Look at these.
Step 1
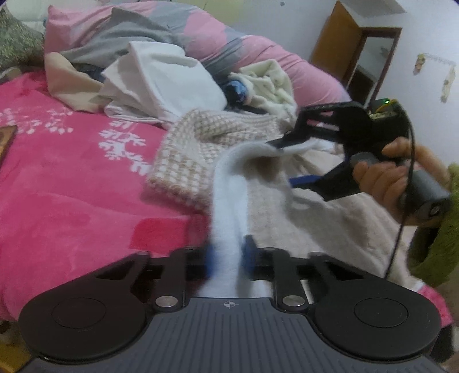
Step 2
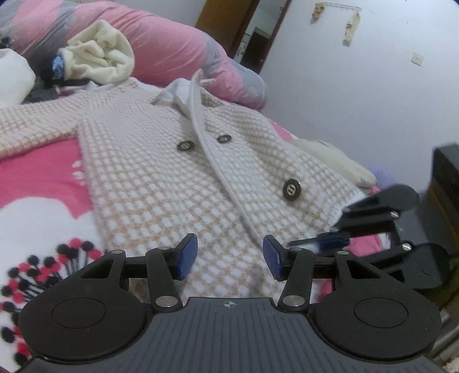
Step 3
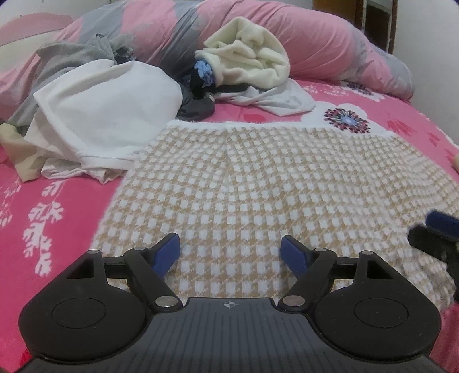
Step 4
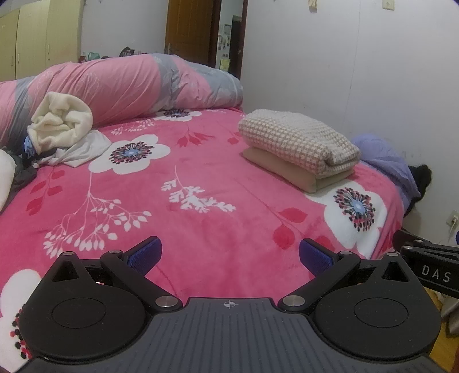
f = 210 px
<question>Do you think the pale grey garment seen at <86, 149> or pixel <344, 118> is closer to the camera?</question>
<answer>the pale grey garment seen at <86, 149></answer>
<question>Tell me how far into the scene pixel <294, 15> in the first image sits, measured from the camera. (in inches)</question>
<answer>76.0 in</answer>
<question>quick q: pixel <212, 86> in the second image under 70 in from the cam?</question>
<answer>yes</answer>
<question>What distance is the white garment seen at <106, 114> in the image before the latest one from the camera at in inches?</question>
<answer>11.2 in</answer>
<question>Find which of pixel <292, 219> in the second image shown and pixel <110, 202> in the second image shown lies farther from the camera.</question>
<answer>pixel <292, 219> in the second image shown</answer>
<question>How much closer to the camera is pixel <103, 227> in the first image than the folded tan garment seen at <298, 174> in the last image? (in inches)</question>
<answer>12.1 in</answer>
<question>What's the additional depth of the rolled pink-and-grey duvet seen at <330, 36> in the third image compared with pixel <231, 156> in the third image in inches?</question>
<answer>11.3 in</answer>
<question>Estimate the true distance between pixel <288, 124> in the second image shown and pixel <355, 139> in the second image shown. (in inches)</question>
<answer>24.6 in</answer>
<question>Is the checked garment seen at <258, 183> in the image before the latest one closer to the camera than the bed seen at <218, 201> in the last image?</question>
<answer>yes</answer>
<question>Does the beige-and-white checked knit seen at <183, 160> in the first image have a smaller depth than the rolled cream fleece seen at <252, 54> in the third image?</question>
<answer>yes</answer>
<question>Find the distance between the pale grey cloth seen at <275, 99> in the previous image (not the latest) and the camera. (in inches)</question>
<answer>17.8 in</answer>
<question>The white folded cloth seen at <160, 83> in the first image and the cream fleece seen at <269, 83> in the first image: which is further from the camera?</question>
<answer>the cream fleece</answer>
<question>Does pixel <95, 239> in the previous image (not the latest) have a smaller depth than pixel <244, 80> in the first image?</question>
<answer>yes</answer>
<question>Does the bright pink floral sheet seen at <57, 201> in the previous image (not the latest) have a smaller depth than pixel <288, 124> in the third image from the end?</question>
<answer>yes</answer>
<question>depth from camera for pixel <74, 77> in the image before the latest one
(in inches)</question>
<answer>10.3 in</answer>
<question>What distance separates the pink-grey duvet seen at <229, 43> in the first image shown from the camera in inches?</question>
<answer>24.6 in</answer>
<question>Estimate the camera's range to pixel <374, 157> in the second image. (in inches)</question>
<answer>47.0 in</answer>
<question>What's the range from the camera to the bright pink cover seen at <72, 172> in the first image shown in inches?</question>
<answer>7.3 in</answer>
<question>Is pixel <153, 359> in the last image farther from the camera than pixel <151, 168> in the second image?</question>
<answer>no</answer>
